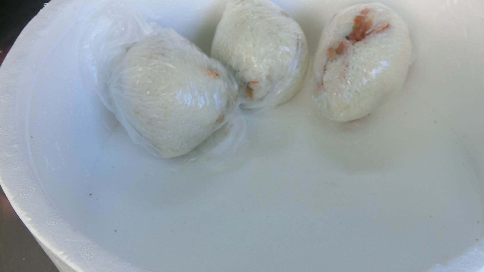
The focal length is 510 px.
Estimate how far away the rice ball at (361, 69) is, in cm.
46.2
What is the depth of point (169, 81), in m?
0.379
